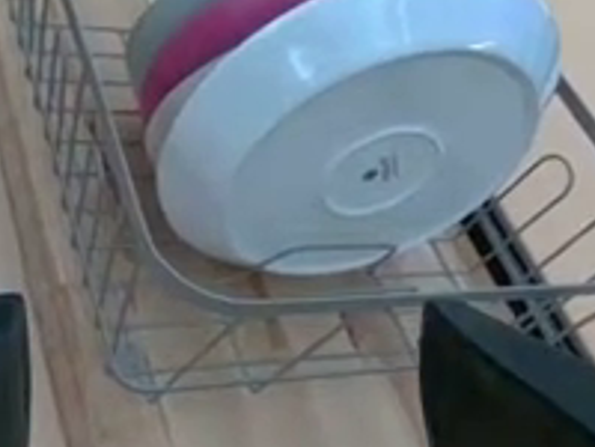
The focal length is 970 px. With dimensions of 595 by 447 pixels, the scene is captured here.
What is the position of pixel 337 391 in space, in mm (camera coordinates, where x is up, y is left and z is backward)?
(-98, -21, -580)

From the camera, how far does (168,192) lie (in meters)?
0.493

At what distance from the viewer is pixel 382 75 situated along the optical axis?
1.540 ft

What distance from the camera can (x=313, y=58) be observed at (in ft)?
1.458

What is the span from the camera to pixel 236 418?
1.760ft

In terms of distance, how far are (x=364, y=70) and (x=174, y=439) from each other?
21.5cm

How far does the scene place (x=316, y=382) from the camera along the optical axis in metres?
0.578

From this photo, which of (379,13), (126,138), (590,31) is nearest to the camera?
(379,13)

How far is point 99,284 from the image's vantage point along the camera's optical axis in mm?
554

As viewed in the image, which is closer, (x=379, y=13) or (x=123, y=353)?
(x=379, y=13)

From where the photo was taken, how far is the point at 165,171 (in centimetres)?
48.2

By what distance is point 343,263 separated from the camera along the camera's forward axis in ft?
1.893

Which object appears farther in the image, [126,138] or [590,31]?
[590,31]

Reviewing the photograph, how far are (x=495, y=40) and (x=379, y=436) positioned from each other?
23.4 centimetres

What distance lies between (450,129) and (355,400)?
171 mm

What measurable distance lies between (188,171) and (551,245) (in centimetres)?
37.1

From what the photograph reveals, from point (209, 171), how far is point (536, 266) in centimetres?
32.6

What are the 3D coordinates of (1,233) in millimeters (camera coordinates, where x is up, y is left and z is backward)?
(-6, 173, -544)

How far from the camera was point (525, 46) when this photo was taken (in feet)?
1.651

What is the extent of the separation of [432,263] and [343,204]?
0.583 ft

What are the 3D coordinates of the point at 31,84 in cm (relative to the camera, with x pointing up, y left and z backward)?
(9.4, 18.2, -63.7)

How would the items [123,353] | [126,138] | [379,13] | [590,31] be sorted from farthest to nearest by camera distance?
[590,31]
[126,138]
[123,353]
[379,13]
